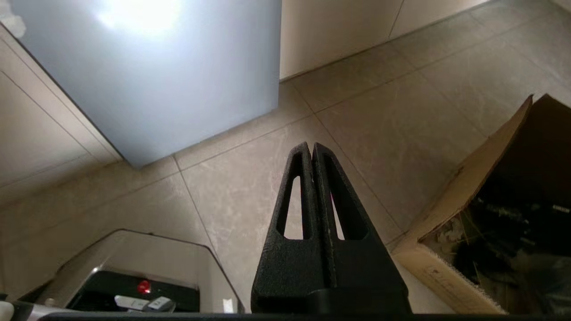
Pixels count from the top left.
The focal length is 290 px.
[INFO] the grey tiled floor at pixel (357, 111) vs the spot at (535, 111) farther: the grey tiled floor at pixel (357, 111)
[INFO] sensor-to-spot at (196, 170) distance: 1.098 meters
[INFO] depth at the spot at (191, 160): 1.115 meters
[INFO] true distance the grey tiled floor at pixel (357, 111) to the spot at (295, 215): 0.564 meters
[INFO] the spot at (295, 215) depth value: 1.024 meters
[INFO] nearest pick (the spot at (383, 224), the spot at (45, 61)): the spot at (45, 61)
